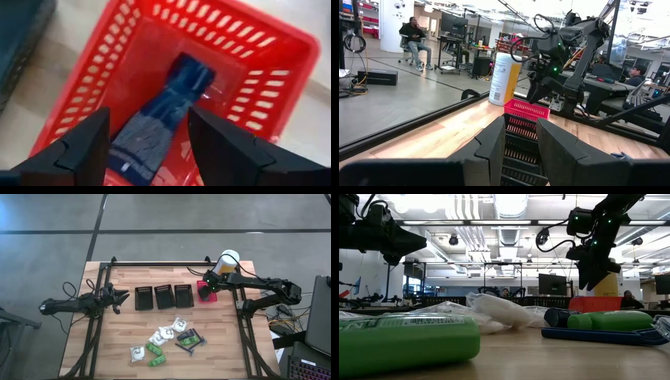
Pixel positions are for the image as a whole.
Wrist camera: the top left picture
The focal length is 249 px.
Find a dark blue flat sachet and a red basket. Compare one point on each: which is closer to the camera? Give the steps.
Dark blue flat sachet: at (163, 113), depth: about 17.4 cm
Red basket: at (232, 4), depth: about 13.1 cm
Compare the depths: 13.1 < 17.4
Closer: red basket
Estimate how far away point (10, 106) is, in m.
0.193
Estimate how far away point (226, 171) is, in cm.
7.4
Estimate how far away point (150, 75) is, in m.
0.189
